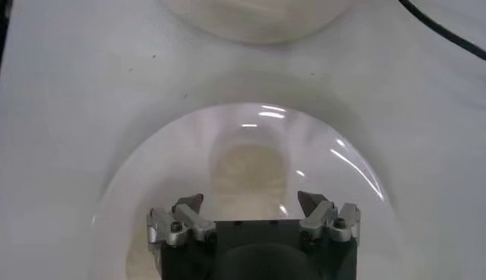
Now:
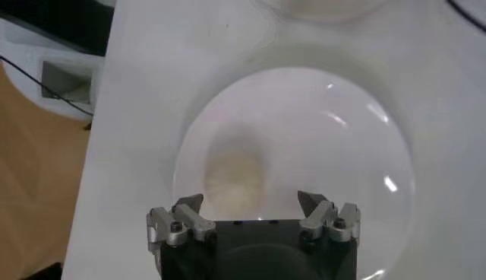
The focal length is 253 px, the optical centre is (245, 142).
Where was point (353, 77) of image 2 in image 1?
[310, 109]
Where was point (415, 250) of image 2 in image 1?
out of view
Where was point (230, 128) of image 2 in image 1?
[159, 190]
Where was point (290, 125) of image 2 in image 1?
[237, 178]
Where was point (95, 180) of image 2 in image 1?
out of view
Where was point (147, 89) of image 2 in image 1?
[52, 148]
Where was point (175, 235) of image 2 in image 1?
on the gripper
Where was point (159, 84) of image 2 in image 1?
[67, 140]
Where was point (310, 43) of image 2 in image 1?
[255, 74]
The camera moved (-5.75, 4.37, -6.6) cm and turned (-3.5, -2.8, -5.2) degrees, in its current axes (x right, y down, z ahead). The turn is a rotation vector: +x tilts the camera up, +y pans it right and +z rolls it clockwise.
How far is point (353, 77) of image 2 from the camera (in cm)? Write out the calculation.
Match in image 1: (310, 109)
Lens distortion: small
With the camera's turn undone = (310, 109) rotated by (3.5, 2.8, 5.2) degrees = (328, 99)
Disparity in x = 328 − 353 = -25 px
Pixels from centre = 328 − 245 = 83 px
Depth = (focal length × move right − pixels from centre × move ahead) / disparity = (253 × (-5.75) − 83 × (-6.6)) / (-25) = (-1454.75 − (-547.8)) / (-25) = -906.95 / (-25) = 36.3 cm
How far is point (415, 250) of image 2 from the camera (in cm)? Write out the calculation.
Match in image 1: out of view, so can't triangulate
Depth by eye ≈ 34.6 cm
